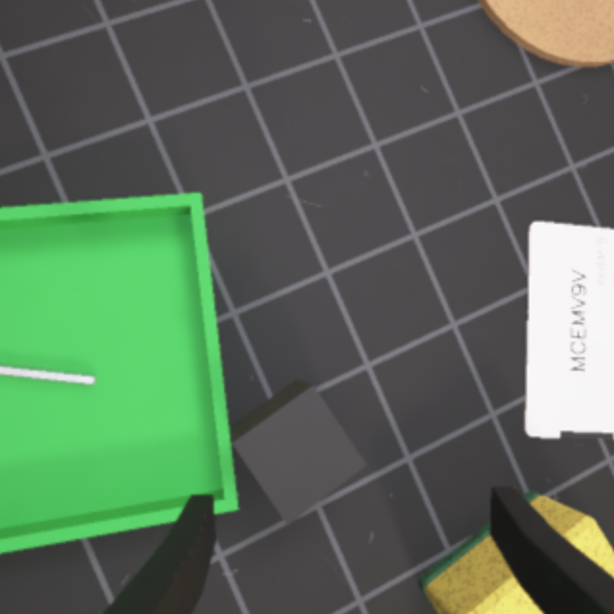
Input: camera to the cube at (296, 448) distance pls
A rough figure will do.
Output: Depth: 17 cm.
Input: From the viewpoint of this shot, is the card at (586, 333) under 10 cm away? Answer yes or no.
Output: no
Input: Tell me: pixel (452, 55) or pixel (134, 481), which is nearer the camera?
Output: Pixel (134, 481) is closest.
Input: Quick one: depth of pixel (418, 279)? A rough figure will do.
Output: Approximately 21 cm.
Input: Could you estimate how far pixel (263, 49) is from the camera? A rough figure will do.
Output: 21 cm from the camera.
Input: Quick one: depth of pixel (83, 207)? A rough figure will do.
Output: Approximately 18 cm.
